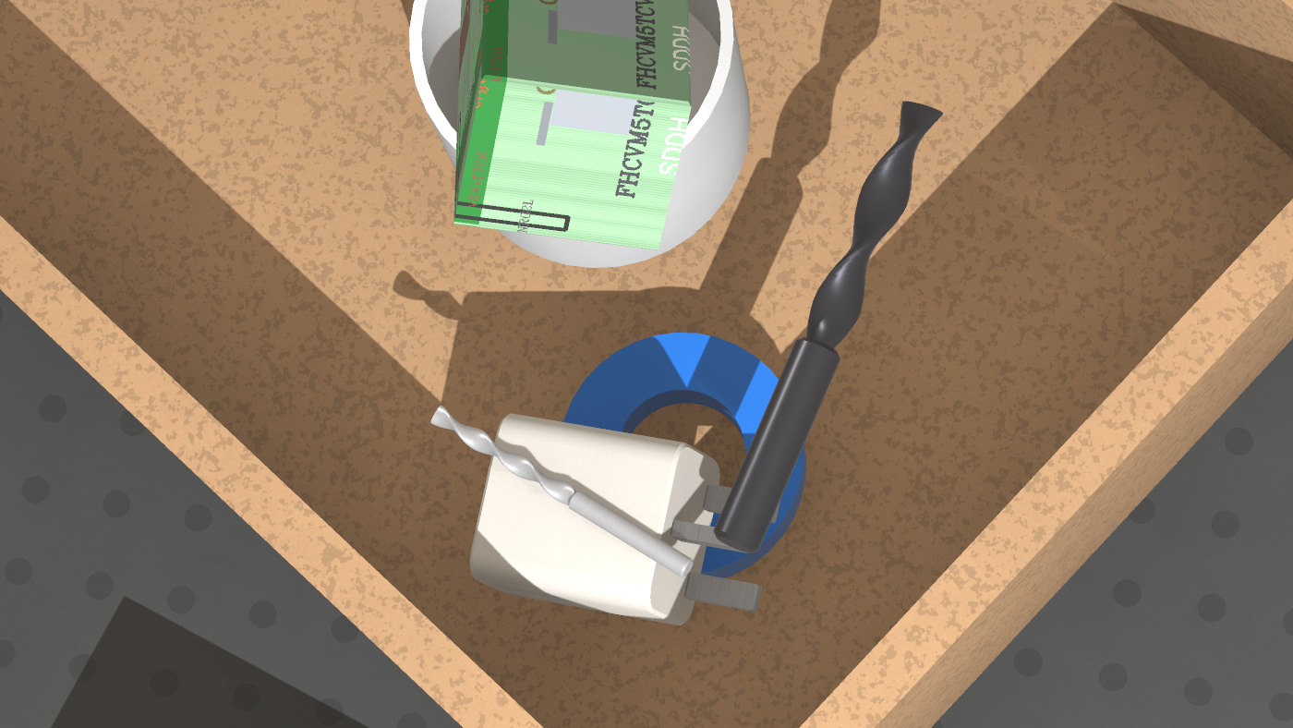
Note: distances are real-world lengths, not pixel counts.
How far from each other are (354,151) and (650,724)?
0.167 m

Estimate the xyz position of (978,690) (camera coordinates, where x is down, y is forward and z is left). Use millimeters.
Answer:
(81, 1112, -83)

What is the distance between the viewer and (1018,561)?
99.6 cm

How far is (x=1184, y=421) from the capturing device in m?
1.050

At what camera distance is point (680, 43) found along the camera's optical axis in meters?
0.953

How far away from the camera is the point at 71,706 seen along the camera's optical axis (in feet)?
3.697

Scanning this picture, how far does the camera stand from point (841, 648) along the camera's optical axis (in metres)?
1.113

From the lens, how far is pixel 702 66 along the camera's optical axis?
1.139 metres

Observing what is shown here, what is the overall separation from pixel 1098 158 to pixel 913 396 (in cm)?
7.7

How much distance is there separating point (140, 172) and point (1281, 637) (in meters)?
0.314

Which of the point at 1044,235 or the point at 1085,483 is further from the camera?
the point at 1044,235

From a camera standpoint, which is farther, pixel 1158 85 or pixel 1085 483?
pixel 1158 85

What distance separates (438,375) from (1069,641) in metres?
0.173

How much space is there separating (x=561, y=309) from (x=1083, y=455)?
0.183m

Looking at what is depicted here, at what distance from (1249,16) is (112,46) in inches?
11.81

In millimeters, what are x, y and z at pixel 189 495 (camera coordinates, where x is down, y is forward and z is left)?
(34, 1135, 116)

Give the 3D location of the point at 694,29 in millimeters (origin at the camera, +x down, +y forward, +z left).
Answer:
(-86, 1141, -12)

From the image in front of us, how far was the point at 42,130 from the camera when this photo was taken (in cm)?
115.2

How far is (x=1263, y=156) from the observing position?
1128 millimetres

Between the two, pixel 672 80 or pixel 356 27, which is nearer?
pixel 672 80

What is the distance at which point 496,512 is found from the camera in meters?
1.072
